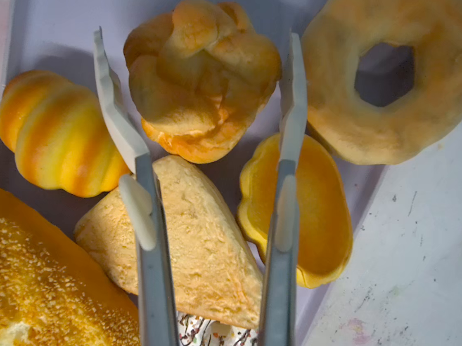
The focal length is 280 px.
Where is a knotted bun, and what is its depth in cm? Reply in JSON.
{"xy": [201, 81], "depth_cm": 15.7}
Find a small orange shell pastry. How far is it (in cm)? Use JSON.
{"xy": [317, 210], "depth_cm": 17.0}
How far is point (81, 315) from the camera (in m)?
0.17
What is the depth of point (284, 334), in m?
0.08
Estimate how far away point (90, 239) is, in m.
0.20
